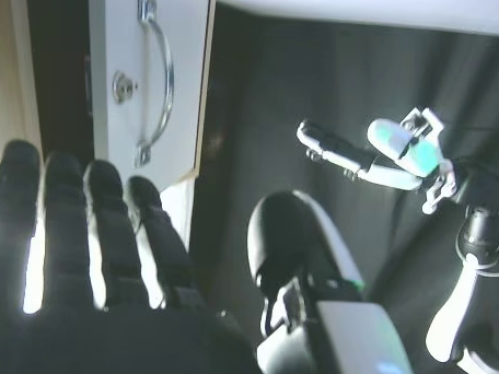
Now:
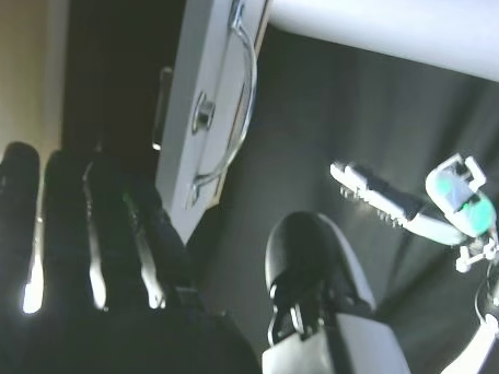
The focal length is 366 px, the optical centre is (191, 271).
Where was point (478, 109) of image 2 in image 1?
[452, 61]
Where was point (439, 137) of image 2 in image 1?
[418, 92]
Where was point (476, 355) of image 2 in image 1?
[463, 295]
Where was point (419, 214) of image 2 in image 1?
[373, 165]
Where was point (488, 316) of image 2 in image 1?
[469, 255]
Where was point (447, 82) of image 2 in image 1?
[418, 39]
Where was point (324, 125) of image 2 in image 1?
[307, 98]
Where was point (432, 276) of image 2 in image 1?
[431, 230]
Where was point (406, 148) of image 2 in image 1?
[388, 109]
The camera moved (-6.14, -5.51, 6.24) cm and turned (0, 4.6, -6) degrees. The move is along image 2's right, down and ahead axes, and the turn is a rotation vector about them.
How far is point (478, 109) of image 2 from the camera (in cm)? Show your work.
In image 1: (452, 61)
Lens distortion: too large to triangulate
Estimated depth ≈ 75.6 cm
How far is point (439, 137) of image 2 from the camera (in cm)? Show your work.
In image 1: (418, 92)
Lens distortion: too large to triangulate
Estimated depth ≈ 80.8 cm
